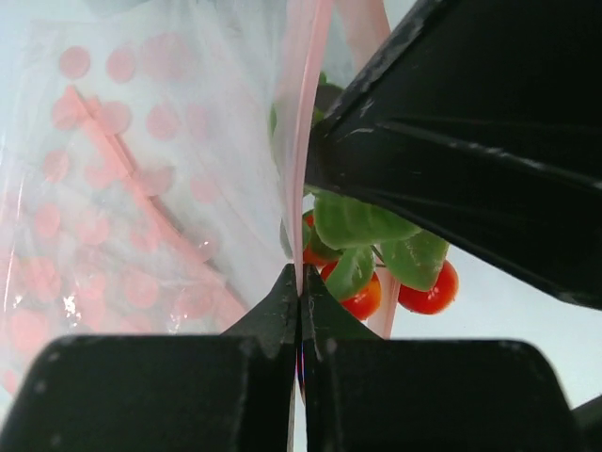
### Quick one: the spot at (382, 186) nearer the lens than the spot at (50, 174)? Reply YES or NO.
YES

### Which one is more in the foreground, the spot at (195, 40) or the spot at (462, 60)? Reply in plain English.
Between the spot at (195, 40) and the spot at (462, 60), the lens is nearest to the spot at (462, 60).

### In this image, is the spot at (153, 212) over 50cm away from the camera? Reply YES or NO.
NO

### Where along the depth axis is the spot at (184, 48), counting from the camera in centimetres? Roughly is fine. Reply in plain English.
In this image, the depth of the spot at (184, 48) is roughly 26cm.

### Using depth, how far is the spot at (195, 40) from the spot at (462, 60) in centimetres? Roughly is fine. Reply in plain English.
The estimated distance from the spot at (462, 60) to the spot at (195, 40) is 23cm.

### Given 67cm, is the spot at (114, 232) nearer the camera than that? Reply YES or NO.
YES

